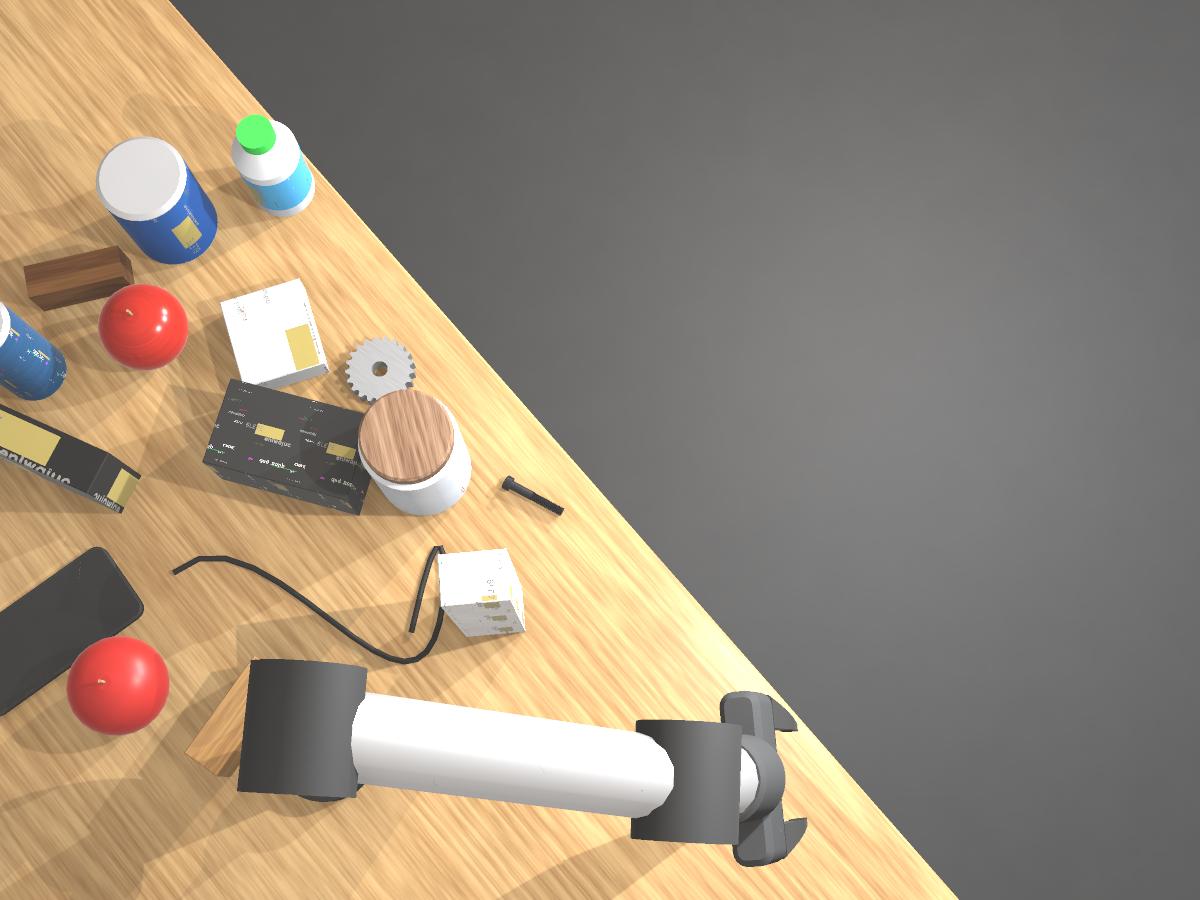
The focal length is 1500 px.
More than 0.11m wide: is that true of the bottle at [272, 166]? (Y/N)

N

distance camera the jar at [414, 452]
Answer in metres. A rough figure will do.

1.1m

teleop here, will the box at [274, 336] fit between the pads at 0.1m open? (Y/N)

Y

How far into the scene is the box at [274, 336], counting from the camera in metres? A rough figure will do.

1.3m

